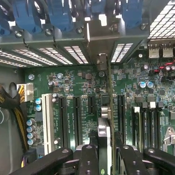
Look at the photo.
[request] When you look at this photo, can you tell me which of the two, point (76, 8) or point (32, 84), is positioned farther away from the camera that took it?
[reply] point (32, 84)
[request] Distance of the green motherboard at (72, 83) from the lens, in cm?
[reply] 20.7 centimeters
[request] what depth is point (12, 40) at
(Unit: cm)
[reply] 10.0 centimeters
